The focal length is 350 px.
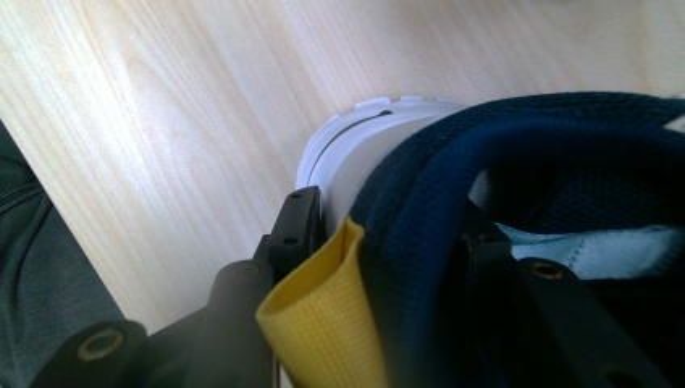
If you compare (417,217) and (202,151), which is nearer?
(417,217)

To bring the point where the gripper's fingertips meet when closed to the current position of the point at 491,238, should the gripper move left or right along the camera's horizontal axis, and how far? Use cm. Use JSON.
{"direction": "right", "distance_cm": 2.3}

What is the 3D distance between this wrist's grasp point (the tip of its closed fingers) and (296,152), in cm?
5.4

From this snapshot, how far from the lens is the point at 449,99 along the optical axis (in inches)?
5.56

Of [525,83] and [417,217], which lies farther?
[525,83]

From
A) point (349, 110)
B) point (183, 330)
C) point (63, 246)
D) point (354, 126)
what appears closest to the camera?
point (183, 330)

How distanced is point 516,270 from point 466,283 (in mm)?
10

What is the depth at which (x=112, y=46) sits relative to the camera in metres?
0.154

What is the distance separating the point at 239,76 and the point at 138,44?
4.8 cm

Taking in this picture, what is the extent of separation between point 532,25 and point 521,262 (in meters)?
0.105

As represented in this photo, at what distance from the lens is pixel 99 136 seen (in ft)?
0.522

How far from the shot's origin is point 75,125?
0.160m

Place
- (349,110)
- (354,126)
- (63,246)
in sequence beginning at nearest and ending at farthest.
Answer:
(354,126) → (349,110) → (63,246)

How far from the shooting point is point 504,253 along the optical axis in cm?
7.3

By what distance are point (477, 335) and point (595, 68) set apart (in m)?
0.120

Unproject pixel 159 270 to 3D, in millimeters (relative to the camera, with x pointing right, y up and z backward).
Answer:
(-87, -37, -166)

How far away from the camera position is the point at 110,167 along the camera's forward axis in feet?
0.527

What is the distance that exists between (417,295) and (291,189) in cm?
9.5

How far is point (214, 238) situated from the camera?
16.0 centimetres

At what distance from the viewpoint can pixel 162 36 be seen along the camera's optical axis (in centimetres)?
15.3

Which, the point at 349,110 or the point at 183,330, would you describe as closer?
the point at 183,330

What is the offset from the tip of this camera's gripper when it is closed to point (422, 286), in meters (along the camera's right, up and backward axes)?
(0.007, -0.012, 0.043)

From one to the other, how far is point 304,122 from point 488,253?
100mm

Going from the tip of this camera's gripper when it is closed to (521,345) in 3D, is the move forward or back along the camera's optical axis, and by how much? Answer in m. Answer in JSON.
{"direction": "back", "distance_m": 0.048}

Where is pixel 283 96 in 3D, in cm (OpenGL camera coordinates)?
(-2.5, 4.2, -15.1)

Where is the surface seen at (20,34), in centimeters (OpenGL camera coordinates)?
(-14.5, 7.1, -15.8)

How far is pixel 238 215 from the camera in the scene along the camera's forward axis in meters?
0.158
